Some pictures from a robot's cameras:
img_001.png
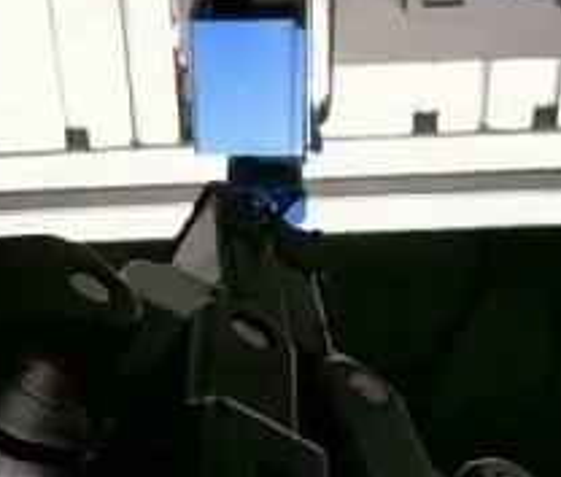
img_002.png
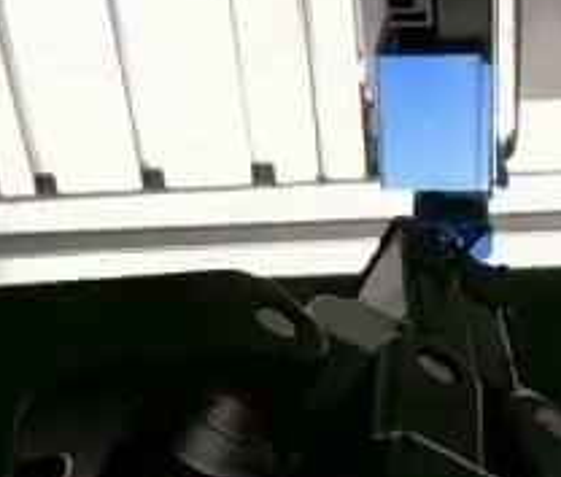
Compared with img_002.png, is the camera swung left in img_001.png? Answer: no
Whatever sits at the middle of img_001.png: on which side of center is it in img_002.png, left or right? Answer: right
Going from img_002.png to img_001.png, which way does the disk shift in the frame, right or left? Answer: left
